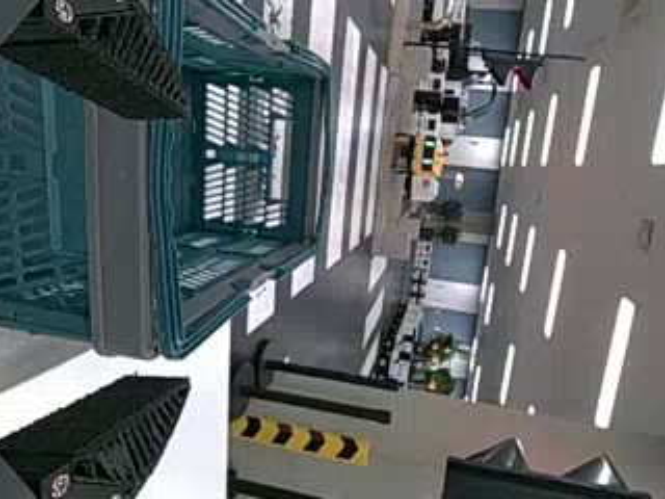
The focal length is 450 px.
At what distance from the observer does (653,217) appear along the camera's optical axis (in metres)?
3.512

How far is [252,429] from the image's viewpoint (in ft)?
8.492

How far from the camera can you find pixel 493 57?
574.8 cm

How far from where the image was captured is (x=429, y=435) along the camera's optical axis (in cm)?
262.8

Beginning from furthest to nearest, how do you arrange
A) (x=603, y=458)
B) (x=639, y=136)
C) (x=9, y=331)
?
(x=639, y=136) → (x=603, y=458) → (x=9, y=331)

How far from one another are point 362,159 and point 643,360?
335.8cm

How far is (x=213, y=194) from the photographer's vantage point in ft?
1.764

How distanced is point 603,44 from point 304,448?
19.399 feet

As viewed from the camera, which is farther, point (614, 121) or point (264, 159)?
point (614, 121)

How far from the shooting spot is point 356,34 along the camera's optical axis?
415.1 cm

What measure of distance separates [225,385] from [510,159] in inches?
397.91

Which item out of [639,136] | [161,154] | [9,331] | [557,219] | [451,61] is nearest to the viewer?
[161,154]

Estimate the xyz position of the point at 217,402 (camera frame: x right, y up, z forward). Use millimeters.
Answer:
(-169, -226, 677)

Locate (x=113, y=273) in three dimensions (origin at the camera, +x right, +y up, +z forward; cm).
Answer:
(-11.1, -1.2, 23.5)

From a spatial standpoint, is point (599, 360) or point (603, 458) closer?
point (603, 458)

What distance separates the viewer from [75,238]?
0.259 meters

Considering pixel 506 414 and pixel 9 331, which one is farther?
pixel 506 414

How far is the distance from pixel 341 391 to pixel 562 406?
3.364 metres

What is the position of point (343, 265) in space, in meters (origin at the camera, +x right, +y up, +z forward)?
(0.134, -0.172, 4.978)

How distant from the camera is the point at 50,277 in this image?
0.868 ft

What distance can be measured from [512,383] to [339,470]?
246.91 inches

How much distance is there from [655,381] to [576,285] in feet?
7.388

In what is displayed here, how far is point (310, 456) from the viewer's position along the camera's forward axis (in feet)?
8.349
